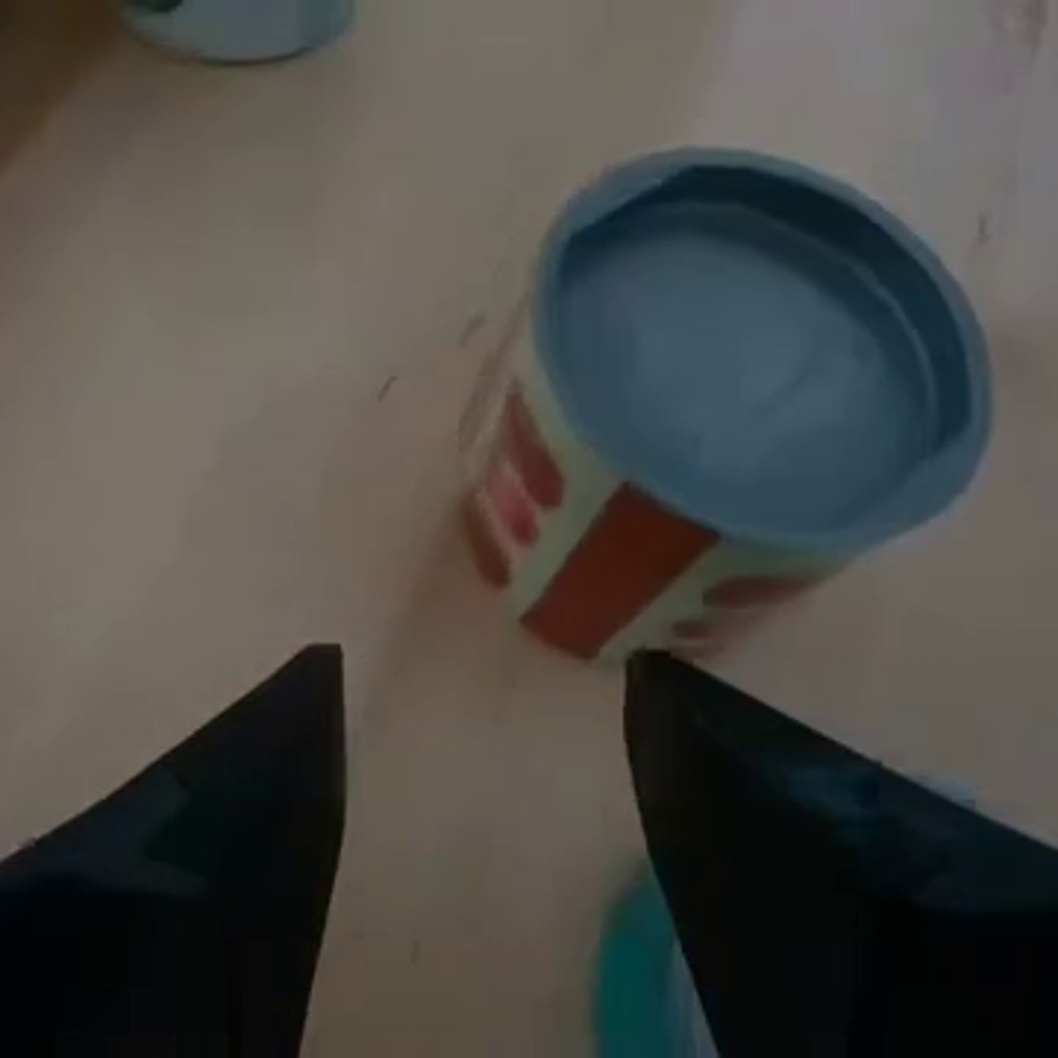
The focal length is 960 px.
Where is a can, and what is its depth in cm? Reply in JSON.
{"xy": [727, 415], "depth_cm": 12.8}
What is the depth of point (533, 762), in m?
0.160
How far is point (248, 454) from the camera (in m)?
0.176
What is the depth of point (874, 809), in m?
0.069
